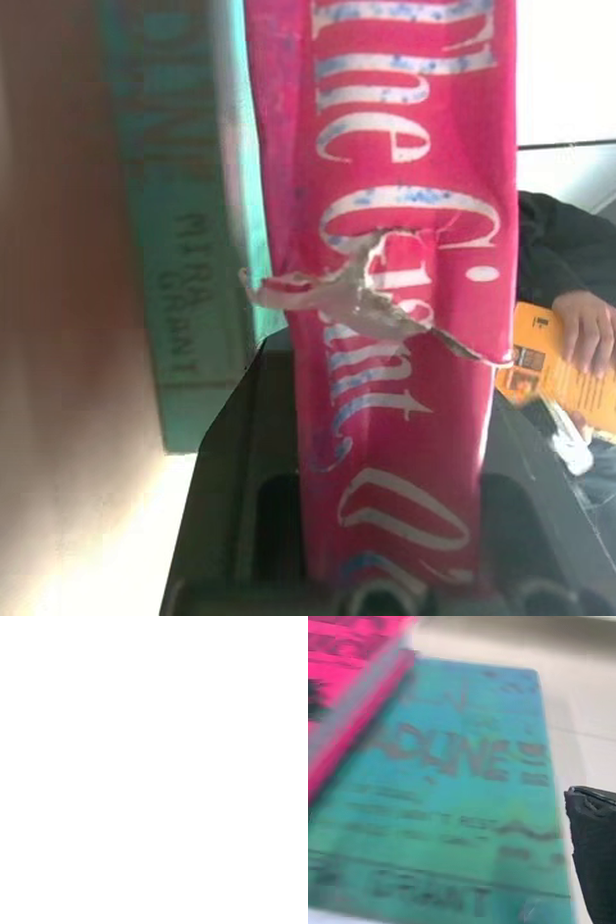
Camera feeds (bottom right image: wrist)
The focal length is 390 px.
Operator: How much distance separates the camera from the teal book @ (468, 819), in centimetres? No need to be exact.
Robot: approximately 20 centimetres
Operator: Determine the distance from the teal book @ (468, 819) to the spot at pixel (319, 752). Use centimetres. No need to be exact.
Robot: approximately 8 centimetres
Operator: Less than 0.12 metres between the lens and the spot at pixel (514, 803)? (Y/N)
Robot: N
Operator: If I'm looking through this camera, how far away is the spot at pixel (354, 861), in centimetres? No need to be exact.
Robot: approximately 17 centimetres
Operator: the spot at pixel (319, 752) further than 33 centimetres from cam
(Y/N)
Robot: N
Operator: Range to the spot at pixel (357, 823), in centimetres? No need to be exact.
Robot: approximately 18 centimetres
